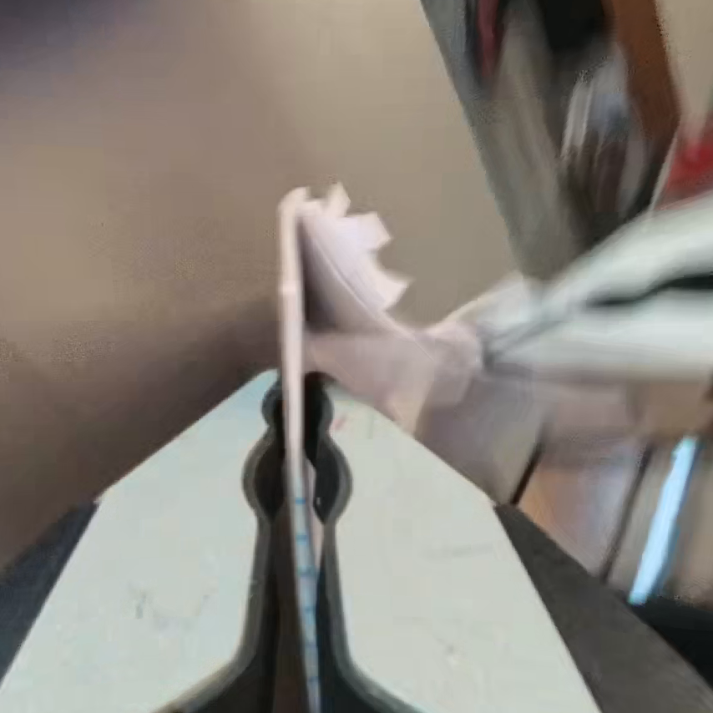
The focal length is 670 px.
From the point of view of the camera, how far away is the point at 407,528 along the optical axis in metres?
0.089

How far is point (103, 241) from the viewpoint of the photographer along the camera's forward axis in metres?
0.193

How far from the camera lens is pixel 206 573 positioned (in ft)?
0.260

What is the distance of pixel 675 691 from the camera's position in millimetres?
69

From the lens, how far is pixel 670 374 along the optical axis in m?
0.202

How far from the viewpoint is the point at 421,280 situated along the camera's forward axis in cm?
31.5

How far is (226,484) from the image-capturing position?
96 mm

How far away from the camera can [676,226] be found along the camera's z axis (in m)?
0.237
